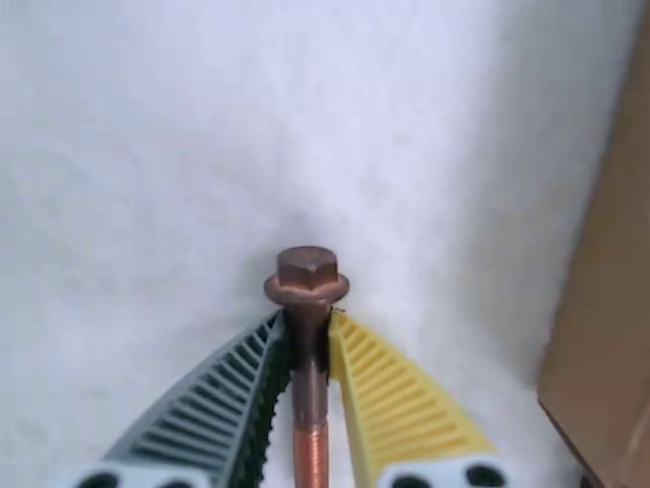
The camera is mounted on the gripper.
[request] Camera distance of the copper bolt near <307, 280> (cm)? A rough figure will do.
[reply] 11 centimeters.
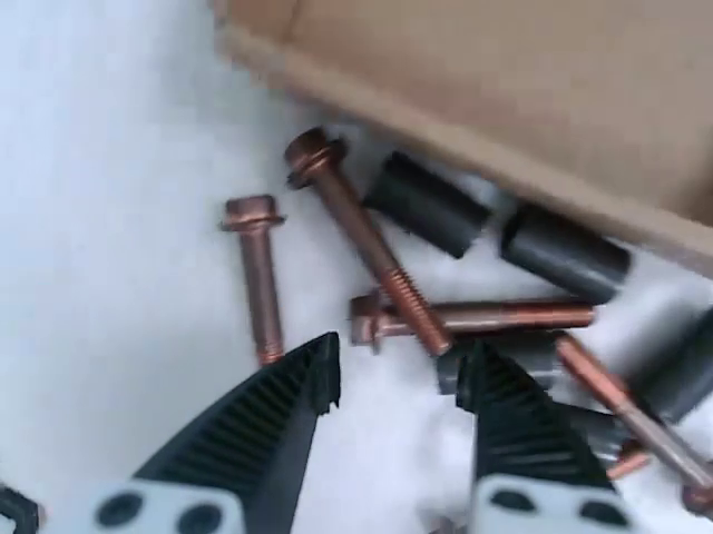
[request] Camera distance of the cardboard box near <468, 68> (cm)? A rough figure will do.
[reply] 15 centimeters.
